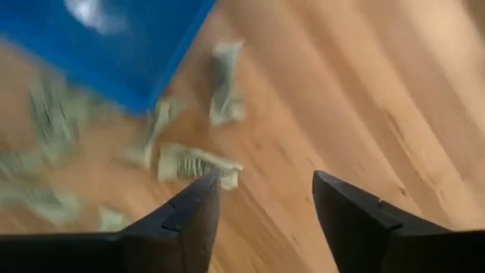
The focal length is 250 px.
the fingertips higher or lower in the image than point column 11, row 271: higher
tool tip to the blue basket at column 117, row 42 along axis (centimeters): 8.0
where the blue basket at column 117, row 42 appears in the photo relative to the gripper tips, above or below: above
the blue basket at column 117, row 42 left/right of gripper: left
